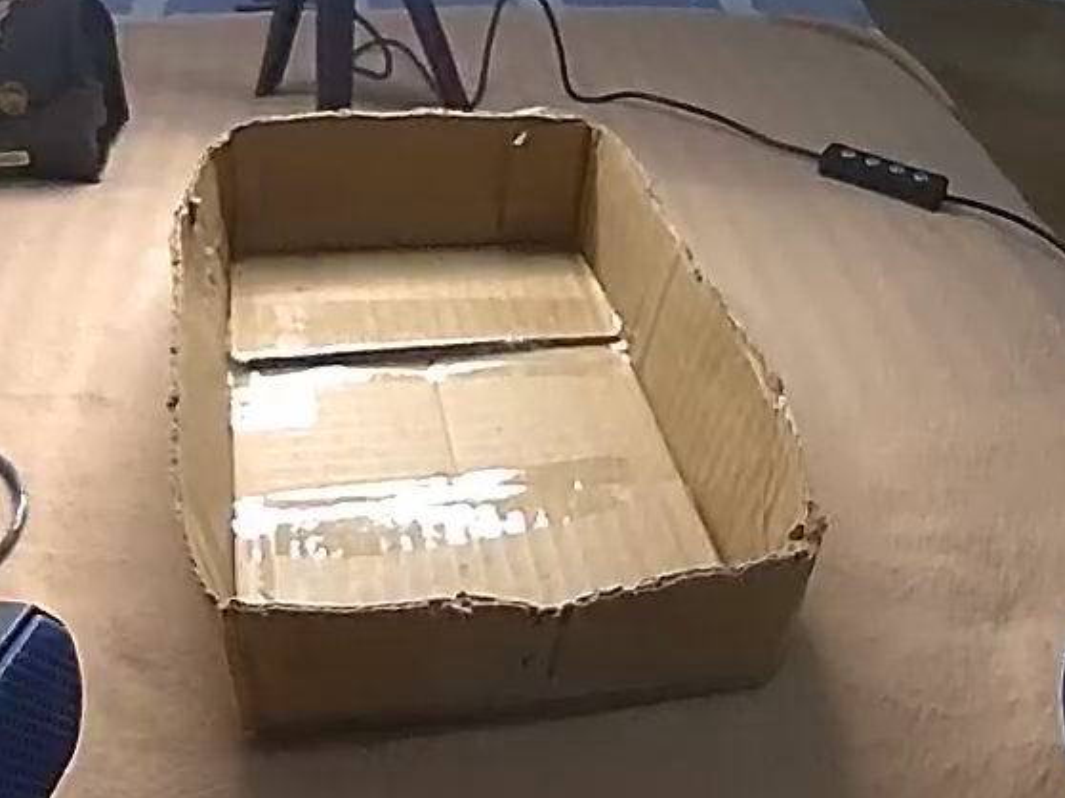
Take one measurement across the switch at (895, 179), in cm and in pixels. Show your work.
Real size ~ 7.5 cm
Endpoints: (818, 156), (951, 197)
Size in the image = sqrt((951 - 818)**2 + (197 - 156)**2) = 139 px
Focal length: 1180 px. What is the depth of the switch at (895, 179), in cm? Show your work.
Depth = focal length * real size / size in the image = 1180 * 7.5 / 139 = 63.7 cm
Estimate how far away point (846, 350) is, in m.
0.489
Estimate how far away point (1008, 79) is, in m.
1.697
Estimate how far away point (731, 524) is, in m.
0.373
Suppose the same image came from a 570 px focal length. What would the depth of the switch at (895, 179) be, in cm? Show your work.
Depth = focal length * real size / size in the image = 570 * 7.5 / 139 = 30.8 cm
